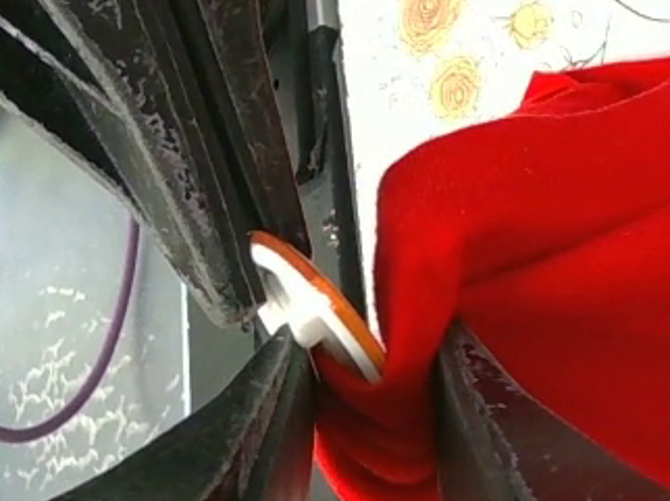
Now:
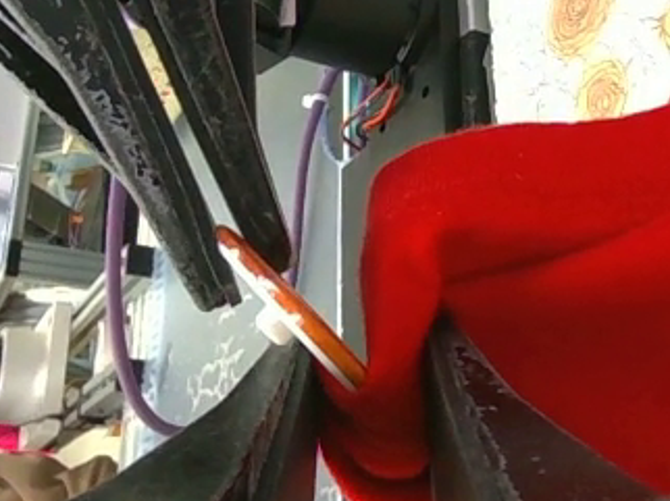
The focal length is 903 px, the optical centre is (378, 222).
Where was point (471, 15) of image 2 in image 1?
[319, 10]
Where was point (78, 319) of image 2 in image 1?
out of view
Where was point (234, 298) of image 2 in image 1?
moved
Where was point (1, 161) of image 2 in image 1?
out of view
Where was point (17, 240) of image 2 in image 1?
out of view
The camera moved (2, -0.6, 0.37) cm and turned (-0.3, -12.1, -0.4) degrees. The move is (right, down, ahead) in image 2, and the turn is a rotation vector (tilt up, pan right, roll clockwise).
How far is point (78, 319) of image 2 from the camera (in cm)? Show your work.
Same point in image 1: out of view, so can't triangulate
Estimated depth ≈ 100.1 cm
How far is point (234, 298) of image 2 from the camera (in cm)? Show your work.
Same point in image 1: it moved, so can't triangulate
Estimated depth ≈ 13.9 cm
